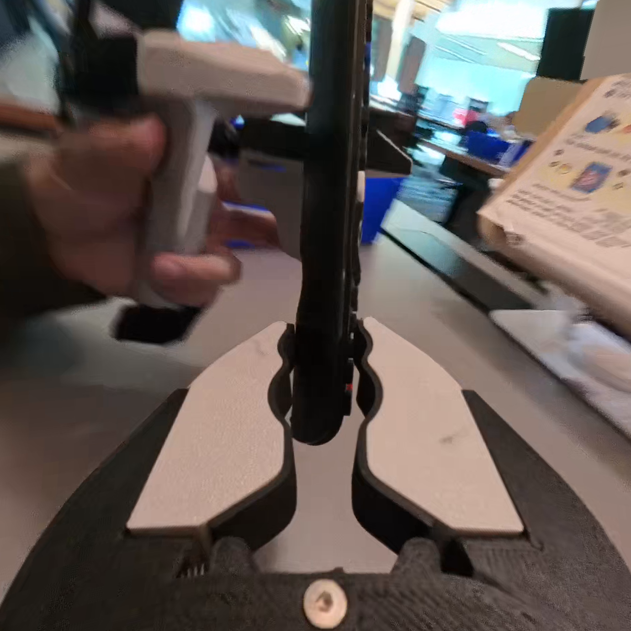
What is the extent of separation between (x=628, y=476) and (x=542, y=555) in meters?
0.299

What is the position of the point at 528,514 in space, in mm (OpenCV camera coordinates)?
(38, 35, 62)

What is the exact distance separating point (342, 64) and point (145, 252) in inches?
4.31

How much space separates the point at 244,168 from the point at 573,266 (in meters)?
0.276

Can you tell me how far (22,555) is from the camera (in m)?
0.151

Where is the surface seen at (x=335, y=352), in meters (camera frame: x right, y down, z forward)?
(0.007, 0.013, 0.123)

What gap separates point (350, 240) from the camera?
0.124 metres

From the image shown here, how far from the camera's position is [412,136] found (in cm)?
380.9

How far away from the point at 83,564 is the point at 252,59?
0.119 metres

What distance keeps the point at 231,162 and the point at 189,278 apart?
70 mm

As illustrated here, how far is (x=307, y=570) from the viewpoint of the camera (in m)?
0.166

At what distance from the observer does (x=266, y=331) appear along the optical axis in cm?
11.8

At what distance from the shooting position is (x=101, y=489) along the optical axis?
6.8 cm

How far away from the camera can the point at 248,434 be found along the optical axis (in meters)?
0.079

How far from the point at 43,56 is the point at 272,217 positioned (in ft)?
4.259

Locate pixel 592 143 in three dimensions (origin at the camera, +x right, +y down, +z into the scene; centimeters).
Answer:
(25.4, -15.5, 34.6)

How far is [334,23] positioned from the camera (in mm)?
124

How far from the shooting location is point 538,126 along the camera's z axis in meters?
1.744
